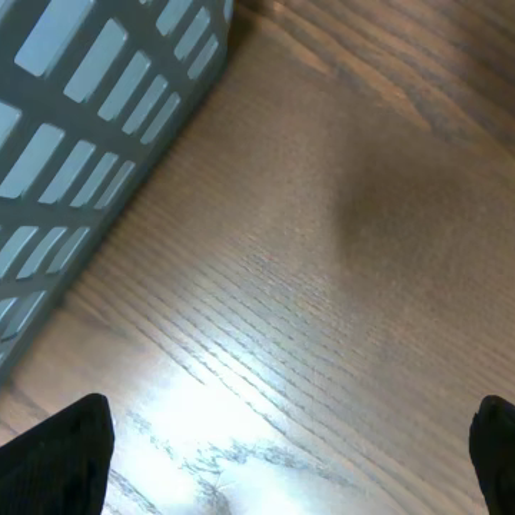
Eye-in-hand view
To line the gripper up with the grey basket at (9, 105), it needs to move 0.071 metres left.
The forward distance from the fingertips along the tool axis to the grey basket is 0.053 metres.
